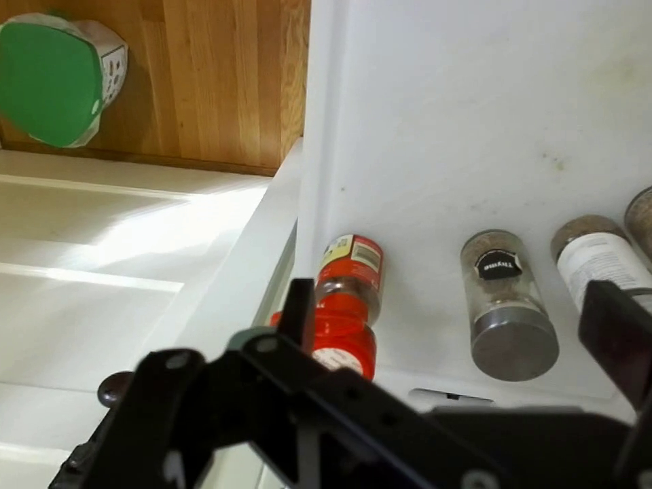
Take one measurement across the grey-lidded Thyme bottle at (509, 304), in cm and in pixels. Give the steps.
Physical span: about 3.8 cm
Endpoints: (468, 310), (540, 301)
Span in pixels = sqrt((540 - 468)^2 + (310 - 301)^2) = 73 px
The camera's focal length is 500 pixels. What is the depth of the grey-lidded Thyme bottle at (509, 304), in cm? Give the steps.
Distance = focal length * physical span / span in pixels = 500 * 3.8 / 73 = 26.0 cm
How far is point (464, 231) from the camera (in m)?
0.33
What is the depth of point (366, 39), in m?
0.28
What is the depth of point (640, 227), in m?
0.29
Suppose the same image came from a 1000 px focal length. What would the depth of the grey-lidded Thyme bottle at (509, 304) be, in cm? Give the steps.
Distance = focal length * physical span / span in pixels = 1000 * 3.8 / 73 = 52.1 cm
